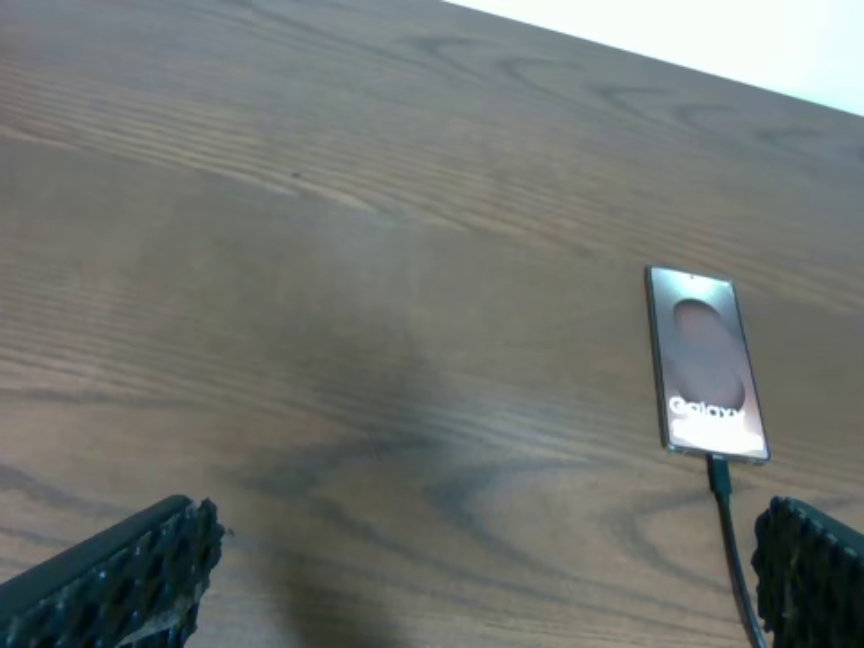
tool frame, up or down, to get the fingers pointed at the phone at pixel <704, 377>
Down.

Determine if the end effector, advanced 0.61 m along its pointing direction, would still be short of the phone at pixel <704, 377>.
No.

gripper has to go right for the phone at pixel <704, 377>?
Yes.

